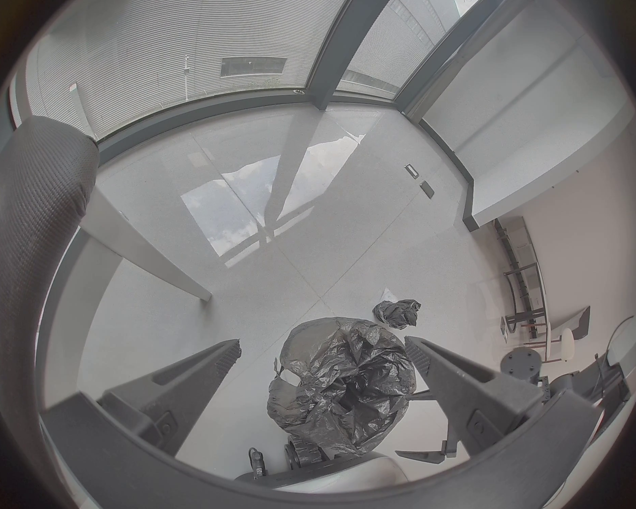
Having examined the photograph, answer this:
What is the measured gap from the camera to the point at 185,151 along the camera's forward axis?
0.488 metres

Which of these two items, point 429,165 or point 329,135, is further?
point 429,165

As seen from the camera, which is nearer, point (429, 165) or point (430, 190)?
point (430, 190)

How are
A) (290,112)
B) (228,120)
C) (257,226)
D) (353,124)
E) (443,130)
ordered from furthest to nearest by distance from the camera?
(443,130) → (353,124) → (290,112) → (228,120) → (257,226)

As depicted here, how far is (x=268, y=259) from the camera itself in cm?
49.8

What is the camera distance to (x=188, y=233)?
0.425 meters

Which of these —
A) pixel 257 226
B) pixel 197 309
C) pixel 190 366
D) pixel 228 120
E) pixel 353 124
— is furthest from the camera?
pixel 353 124

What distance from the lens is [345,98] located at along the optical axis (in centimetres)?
105.5

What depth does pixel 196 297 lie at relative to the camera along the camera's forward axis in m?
0.386

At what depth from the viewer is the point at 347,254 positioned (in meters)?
0.612

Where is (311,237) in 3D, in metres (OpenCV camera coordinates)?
(-0.023, -0.055, 0.578)

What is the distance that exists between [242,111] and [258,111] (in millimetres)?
79

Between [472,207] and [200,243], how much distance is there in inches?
76.21

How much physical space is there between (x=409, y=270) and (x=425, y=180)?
0.845 meters

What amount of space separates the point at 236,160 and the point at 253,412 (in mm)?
797

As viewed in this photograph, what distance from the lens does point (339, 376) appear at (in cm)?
22.3

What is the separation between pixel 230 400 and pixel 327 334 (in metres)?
0.340

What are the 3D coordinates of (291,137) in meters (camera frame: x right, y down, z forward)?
(-0.123, -0.538, 0.715)

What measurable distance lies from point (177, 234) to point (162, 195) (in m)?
0.155

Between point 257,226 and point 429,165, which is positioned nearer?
point 257,226

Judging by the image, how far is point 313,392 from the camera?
0.197 metres

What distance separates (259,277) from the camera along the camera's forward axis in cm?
47.1

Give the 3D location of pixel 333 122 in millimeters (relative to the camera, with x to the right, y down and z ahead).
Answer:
(95, -804, 912)
